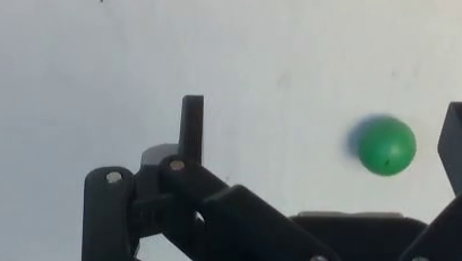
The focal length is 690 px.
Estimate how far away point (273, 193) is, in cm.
58.0
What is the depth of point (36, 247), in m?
0.616
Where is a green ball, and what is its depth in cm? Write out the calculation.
Pixel: (386, 148)
Endpoints: (387, 116), (387, 175)
Apparent size = 175 - 116 = 59 px
Real size ≈ 4.4 cm
Depth = focal length * real size / apparent size = 690 * 4.4 / 59 = 51.5 cm
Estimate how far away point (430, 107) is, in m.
0.527
